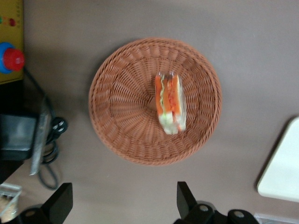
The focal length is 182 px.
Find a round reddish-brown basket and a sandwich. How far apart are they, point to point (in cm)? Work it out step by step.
Round reddish-brown basket: pixel (119, 107), depth: about 43.6 cm
Sandwich: pixel (170, 102), depth: about 34.0 cm
Offset across the image: about 11.3 cm
Depth offset = 43.6 - 34.0 = 9.6 cm
Distance = sqrt(offset across the image^2 + depth offset^2) = sqrt(11.3^2 + 9.6^2) = 14.8 cm
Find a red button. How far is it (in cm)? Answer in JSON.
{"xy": [12, 58], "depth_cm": 32.8}
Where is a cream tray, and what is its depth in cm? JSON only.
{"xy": [282, 172], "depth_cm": 53.5}
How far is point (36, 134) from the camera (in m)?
0.380
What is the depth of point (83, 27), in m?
0.388
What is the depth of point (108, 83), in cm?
40.8
